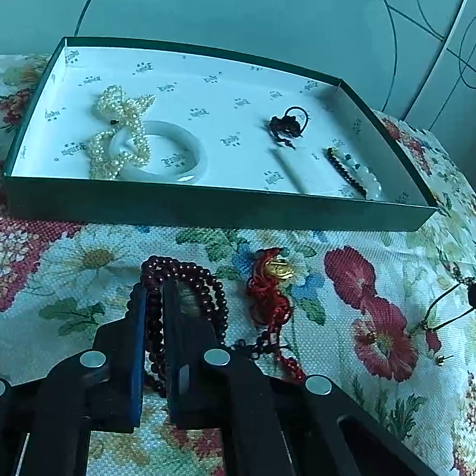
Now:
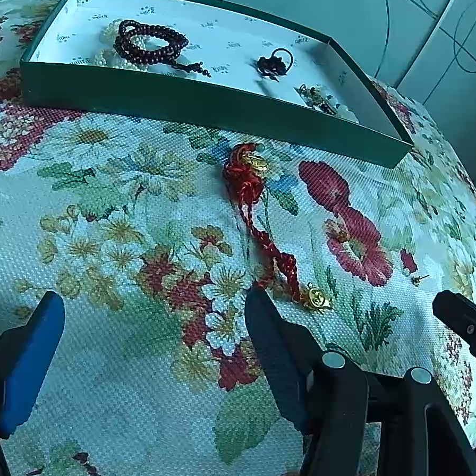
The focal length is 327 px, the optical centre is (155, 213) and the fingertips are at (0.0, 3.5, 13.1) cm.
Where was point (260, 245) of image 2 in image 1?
[287, 373]
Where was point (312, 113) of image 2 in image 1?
[340, 202]
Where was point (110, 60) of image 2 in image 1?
[108, 149]
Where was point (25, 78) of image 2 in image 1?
[11, 192]
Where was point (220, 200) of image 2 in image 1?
[244, 325]
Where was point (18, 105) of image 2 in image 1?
[8, 218]
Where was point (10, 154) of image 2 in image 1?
[6, 289]
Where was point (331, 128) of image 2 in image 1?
[356, 210]
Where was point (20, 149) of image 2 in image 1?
[16, 281]
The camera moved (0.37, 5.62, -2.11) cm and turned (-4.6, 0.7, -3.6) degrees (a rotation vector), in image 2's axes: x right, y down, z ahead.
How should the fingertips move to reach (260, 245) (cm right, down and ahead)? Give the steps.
Match in image 1: (287, 373)
Lens distortion: too large to triangulate
Depth: about 17.2 cm
Right of the camera: about 5.8 cm
Down from the camera: about 1.8 cm
Offset = (right, down, depth) - fingertips = (5.8, 1.8, 17.2) - (0.0, 3.5, 13.1) = (5.8, -1.7, 4.1) cm
Would the fingertips close on that exact spot? no
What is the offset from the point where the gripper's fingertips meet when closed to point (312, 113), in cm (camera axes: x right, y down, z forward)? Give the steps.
Match in image 1: (340, 202)
Lens distortion: too large to triangulate
Depth: about 20.5 cm
Right of the camera: about 11.2 cm
Down from the camera: about -7.1 cm
Offset = (right, down, depth) - fingertips = (11.2, -7.1, 20.5) - (0.0, 3.5, 13.1) = (11.2, -10.6, 7.4) cm
Would the fingertips close on that exact spot? no
